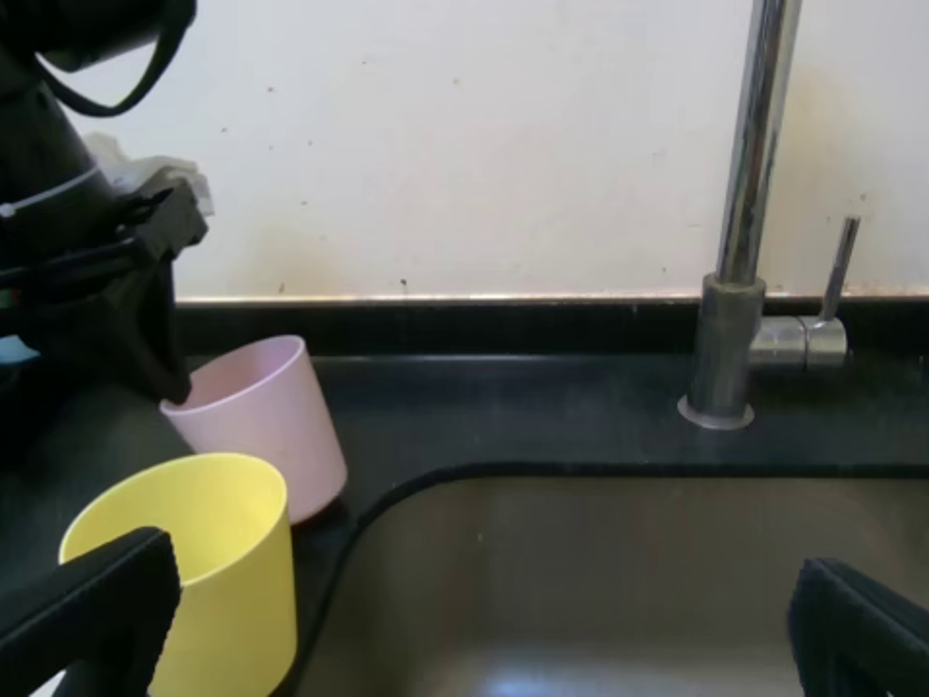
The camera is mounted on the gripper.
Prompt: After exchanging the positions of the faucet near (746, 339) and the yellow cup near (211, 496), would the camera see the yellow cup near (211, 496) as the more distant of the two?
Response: Yes

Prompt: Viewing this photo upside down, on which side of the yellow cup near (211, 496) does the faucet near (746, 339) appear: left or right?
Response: Left

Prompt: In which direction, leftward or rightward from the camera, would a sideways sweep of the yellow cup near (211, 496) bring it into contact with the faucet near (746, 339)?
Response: Rightward

